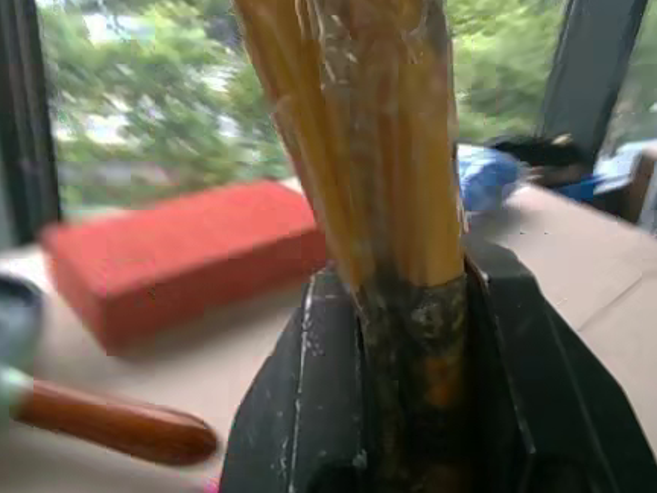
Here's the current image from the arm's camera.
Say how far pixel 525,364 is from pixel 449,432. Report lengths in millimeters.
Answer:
14 millimetres.
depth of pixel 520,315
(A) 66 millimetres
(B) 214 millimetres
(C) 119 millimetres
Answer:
A
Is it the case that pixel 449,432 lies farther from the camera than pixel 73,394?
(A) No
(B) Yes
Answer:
A
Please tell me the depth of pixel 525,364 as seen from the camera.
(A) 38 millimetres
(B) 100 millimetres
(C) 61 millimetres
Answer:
C
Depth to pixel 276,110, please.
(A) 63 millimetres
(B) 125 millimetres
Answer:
A
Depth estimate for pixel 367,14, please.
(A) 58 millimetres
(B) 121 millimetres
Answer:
A
